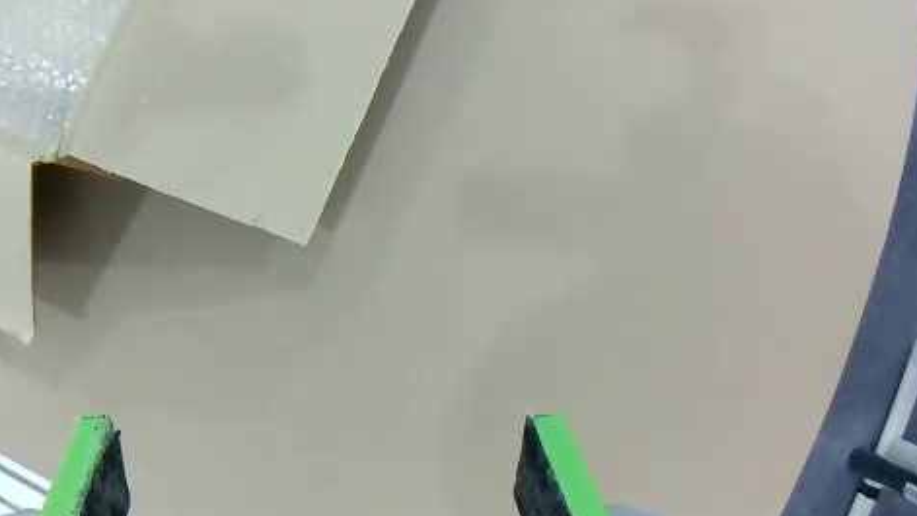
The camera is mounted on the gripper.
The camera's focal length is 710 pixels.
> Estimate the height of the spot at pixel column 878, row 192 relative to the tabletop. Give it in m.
0.000 m
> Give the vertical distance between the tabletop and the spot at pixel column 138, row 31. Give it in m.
0.094 m
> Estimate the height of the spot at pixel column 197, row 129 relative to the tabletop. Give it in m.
0.071 m
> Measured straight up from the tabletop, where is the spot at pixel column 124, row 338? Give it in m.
0.000 m
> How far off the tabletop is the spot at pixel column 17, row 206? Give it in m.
0.092 m
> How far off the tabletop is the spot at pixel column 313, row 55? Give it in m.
0.052 m
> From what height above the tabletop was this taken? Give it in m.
0.380 m
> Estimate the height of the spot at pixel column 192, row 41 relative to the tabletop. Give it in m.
0.082 m
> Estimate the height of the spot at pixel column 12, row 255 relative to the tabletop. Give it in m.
0.072 m
